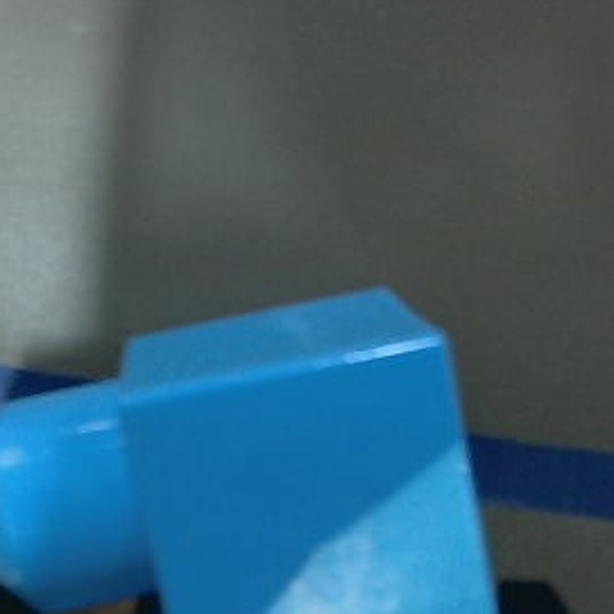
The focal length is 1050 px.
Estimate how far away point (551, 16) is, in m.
0.151
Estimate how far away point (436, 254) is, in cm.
15.5
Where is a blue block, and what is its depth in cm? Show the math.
Pixel: (268, 476)
Opposite edges: (47, 611), (479, 530)
Span in pixels = √((479 - 47)² + (611 - 530)²) = 440 px
Real span ≈ 5.6 cm
Distance from the camera = focal length · real span / span in pixels = 1050 · 5.6 / 440 = 13.4 cm
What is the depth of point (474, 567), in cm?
12.4
